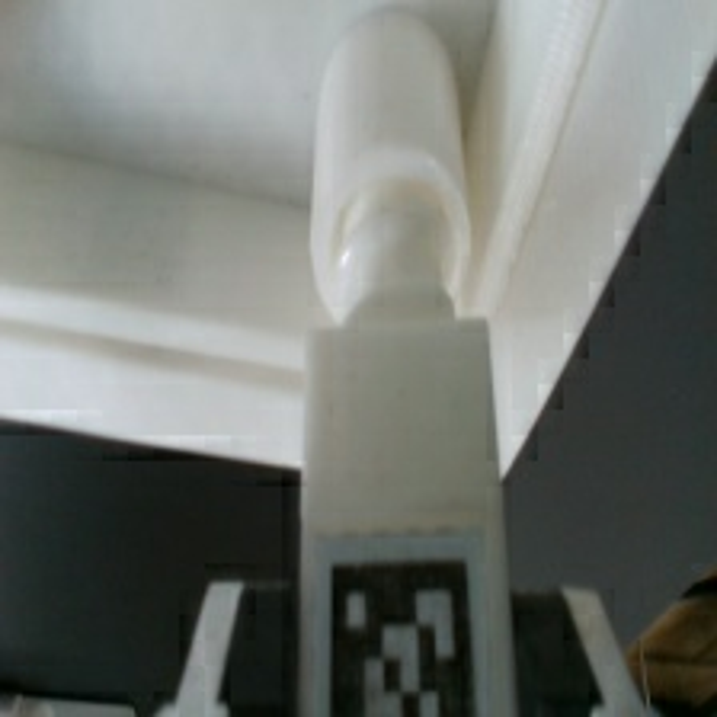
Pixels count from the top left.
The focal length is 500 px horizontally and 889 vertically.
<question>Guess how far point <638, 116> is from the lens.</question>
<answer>approximately 9.2 centimetres</answer>
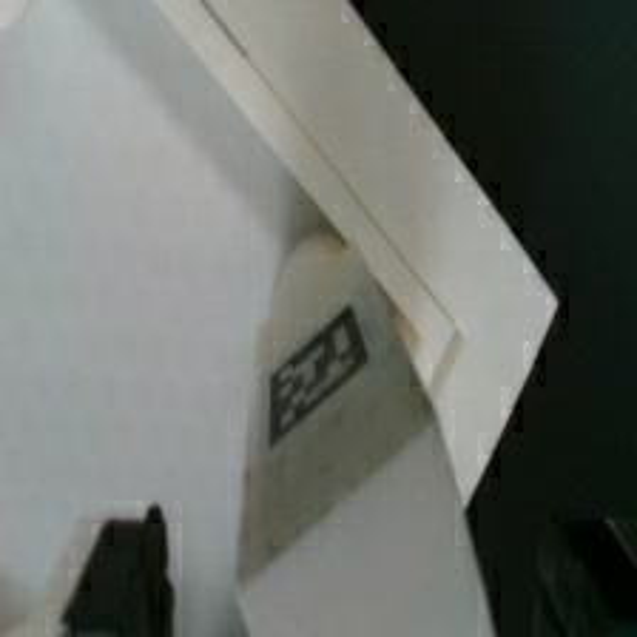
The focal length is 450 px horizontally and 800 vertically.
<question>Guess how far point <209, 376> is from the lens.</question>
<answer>approximately 14.9 centimetres</answer>
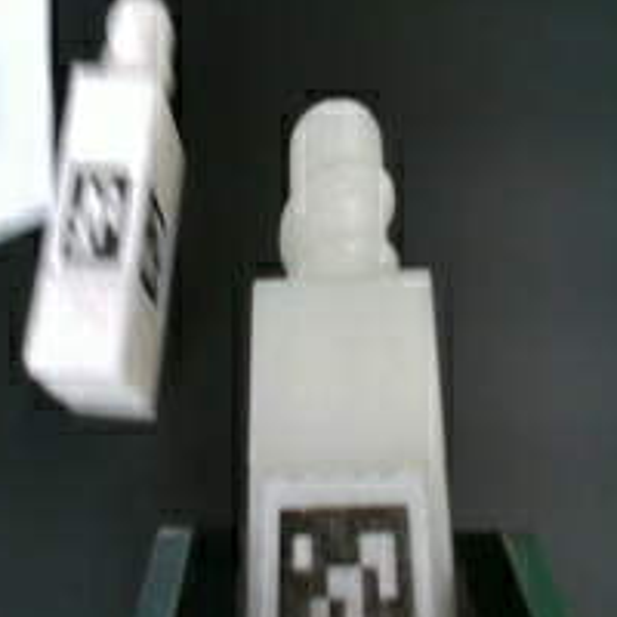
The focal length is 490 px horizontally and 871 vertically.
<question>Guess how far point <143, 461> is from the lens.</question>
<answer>approximately 17.1 centimetres</answer>
